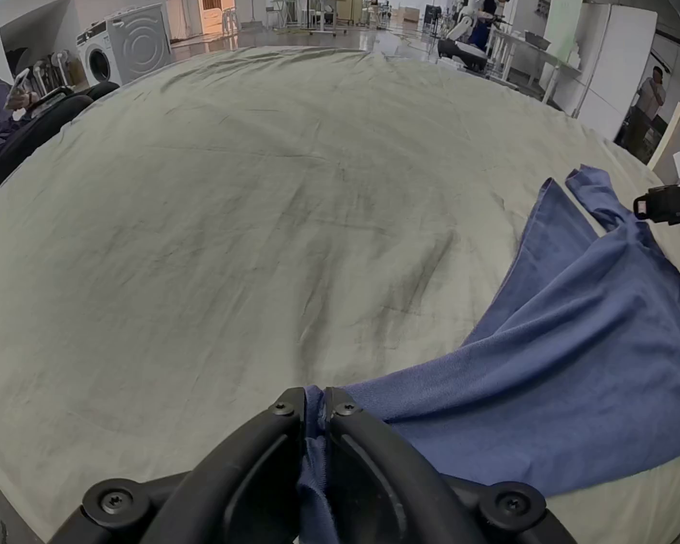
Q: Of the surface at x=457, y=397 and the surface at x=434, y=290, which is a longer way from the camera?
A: The surface at x=434, y=290 is deeper.
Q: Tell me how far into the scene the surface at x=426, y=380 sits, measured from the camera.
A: Looks like 13.2 centimeters.
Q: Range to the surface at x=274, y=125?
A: I'd say 31.3 centimeters.
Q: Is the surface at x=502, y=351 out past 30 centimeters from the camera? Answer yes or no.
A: no
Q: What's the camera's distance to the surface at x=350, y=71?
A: 50.3 centimeters, roughly.
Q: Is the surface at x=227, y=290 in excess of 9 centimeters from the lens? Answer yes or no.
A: yes
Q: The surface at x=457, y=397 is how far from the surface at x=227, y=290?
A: Just about 15.4 centimeters.
